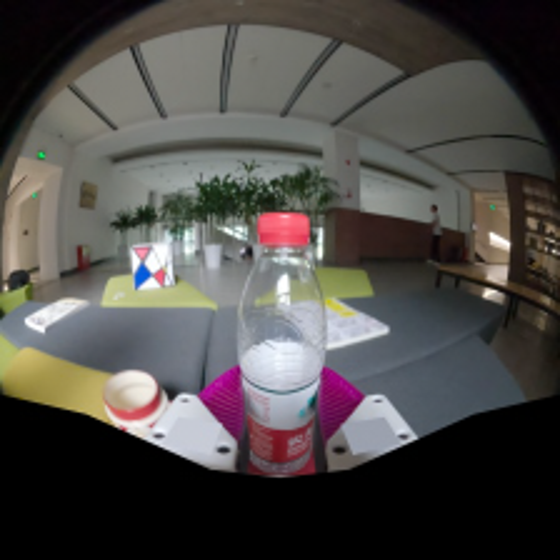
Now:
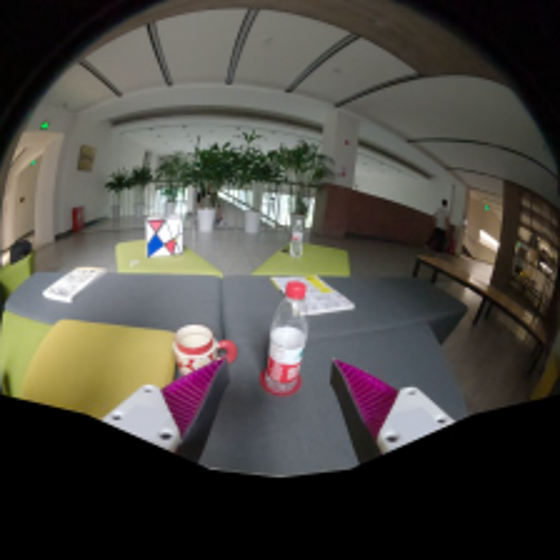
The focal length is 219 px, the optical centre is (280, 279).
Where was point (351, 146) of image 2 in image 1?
[352, 165]
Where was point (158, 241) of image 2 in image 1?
[146, 271]
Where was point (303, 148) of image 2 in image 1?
[306, 173]
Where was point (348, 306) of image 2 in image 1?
[382, 330]
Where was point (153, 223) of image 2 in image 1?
[139, 251]
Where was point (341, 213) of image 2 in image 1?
[351, 237]
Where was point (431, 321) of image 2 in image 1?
[479, 330]
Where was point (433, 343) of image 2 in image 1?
[491, 357]
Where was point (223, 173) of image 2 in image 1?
[226, 206]
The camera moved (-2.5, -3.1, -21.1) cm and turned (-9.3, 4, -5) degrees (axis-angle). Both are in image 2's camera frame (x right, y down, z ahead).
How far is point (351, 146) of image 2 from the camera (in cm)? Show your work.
Same point in image 1: (352, 165)
Lens distortion: too large to triangulate
Estimated depth ≈ 395.3 cm
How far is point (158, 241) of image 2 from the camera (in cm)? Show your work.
Same point in image 1: (146, 271)
Lens distortion: too large to triangulate
Estimated depth ≈ 104.0 cm
